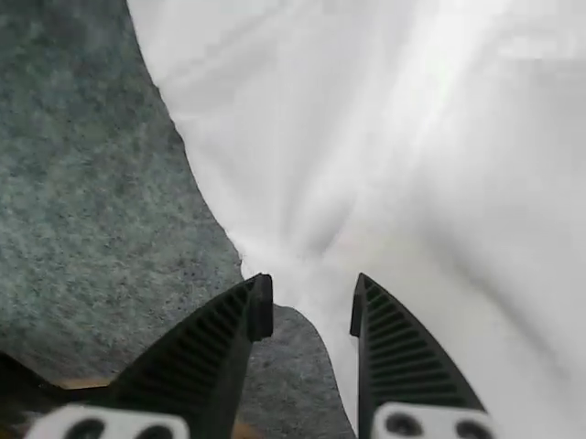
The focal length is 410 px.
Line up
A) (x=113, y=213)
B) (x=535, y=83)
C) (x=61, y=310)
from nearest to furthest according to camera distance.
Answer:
1. (x=535, y=83)
2. (x=113, y=213)
3. (x=61, y=310)

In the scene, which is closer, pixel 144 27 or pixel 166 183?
pixel 144 27

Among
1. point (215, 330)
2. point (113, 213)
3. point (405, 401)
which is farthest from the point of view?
point (113, 213)

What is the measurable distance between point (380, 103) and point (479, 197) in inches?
1.85

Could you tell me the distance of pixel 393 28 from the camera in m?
0.12

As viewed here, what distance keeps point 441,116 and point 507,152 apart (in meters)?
0.03

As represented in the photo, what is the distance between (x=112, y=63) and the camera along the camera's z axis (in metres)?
0.12

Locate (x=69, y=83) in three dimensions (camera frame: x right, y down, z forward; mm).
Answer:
(-72, -42, 128)

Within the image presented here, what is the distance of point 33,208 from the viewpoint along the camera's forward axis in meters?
0.15

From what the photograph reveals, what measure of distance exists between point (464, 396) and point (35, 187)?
14.7 centimetres

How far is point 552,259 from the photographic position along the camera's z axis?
148mm

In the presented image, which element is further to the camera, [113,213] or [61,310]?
[61,310]

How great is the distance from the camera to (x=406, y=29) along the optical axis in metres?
0.12

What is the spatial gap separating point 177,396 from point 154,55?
9.5 cm

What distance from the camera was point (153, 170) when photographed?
5.54 inches

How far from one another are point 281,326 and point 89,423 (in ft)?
0.35

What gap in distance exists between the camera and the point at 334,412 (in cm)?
19.4

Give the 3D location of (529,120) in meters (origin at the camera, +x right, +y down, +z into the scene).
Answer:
(0.072, -0.032, 0.132)

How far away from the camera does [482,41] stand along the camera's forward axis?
122 mm

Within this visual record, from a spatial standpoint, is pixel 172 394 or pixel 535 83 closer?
pixel 172 394

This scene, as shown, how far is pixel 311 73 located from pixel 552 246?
0.10 meters

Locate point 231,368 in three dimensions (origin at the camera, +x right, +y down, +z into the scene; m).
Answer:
(-0.016, 0.034, 0.095)

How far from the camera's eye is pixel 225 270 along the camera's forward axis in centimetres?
15.9
